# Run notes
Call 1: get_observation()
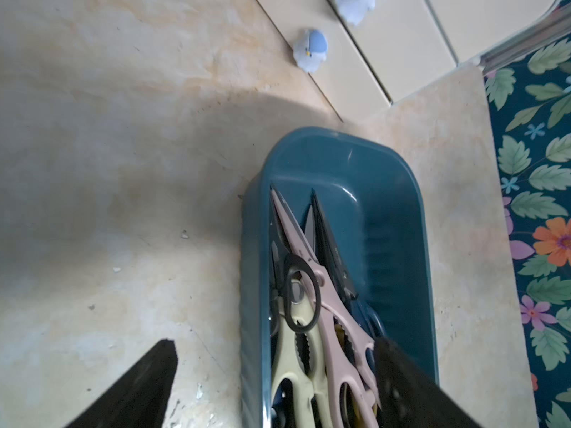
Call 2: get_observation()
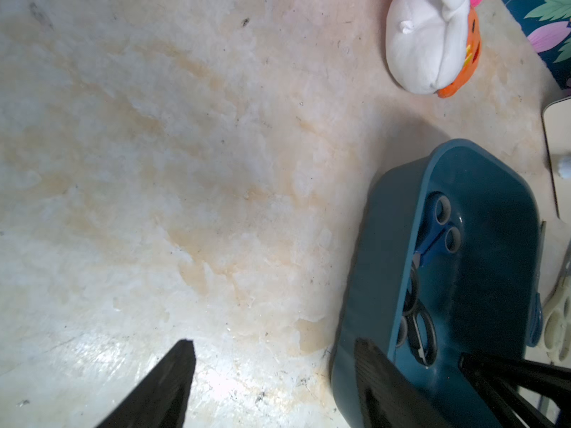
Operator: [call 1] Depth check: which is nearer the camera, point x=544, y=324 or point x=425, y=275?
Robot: Point x=425, y=275
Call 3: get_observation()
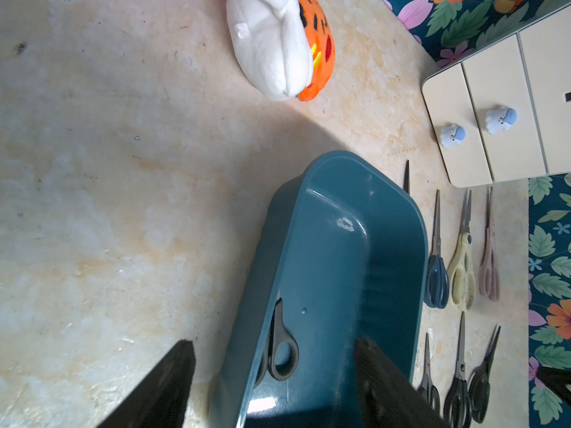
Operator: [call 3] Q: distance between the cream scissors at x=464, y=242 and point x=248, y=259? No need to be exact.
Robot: 0.39 m
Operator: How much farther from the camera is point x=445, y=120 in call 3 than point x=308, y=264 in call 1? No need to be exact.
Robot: 0.19 m
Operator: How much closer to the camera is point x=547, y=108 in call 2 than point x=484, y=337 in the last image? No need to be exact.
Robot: 0.10 m
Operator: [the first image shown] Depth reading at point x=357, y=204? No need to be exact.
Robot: 0.25 m
